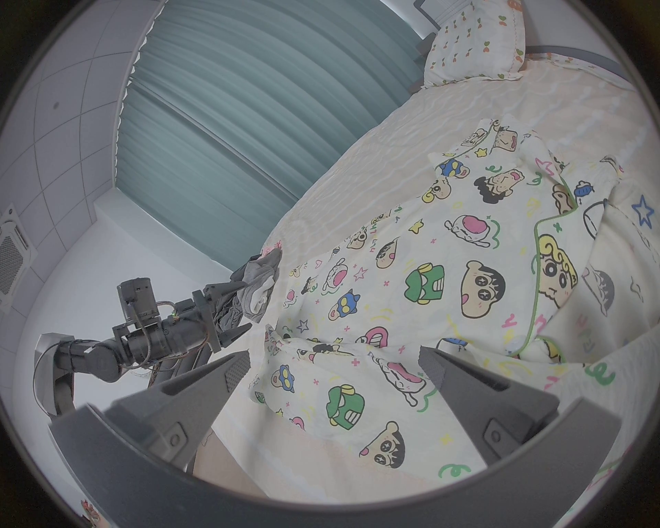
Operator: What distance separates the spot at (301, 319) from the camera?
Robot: Maybe 30.5 cm.
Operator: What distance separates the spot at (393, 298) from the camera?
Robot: Maybe 19.9 cm.
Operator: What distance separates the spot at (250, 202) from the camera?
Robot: Maybe 167.1 cm.
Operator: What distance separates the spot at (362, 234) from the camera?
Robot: Maybe 29.9 cm.
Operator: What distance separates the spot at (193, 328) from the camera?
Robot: Maybe 21.7 cm.
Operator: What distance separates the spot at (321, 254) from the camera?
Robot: Maybe 42.2 cm.
